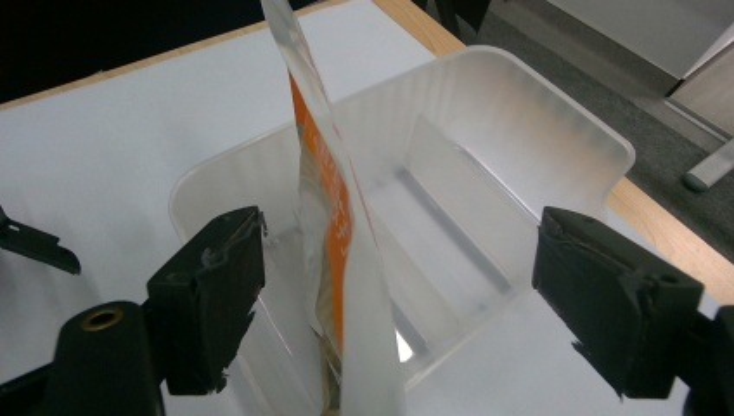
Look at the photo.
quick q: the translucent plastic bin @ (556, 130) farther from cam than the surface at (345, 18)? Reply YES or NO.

NO

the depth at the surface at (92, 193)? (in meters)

About 0.288 m.

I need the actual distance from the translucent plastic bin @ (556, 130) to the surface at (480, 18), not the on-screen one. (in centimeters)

About 123.3 cm.

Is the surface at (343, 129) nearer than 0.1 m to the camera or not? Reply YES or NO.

NO

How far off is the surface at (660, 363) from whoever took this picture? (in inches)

The camera is 2.5 in from the surface at (660, 363).

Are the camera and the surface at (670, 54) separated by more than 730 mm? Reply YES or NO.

YES

